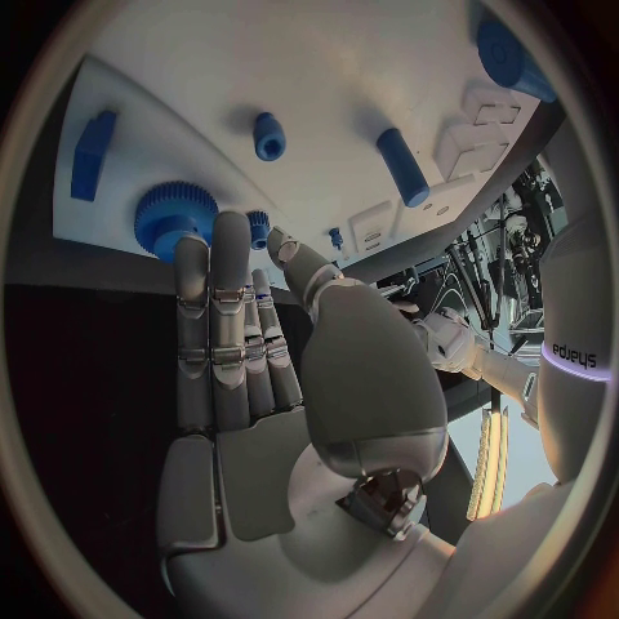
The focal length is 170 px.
In this photo, of the blue gear @ (x=168, y=217) and the spot at pixel (x=281, y=208), the more distant one is the spot at pixel (x=281, y=208).
By my estimate, the spot at pixel (x=164, y=288) is 18 cm from the camera.
The spot at pixel (x=257, y=173) appears at a camera distance of 9 cm.
The spot at pixel (x=401, y=290) sits 147 cm from the camera.
Going straight from the spot at pixel (x=387, y=130) to the blue gear @ (x=168, y=217) covers 14 cm.
Measured in 3D, the distance from the spot at pixel (x=257, y=173) to the spot at pixel (x=281, y=208) is 4 cm.
Checking the spot at pixel (x=321, y=168) against the spot at pixel (x=444, y=223), the farther from the camera turns out to be the spot at pixel (x=444, y=223).
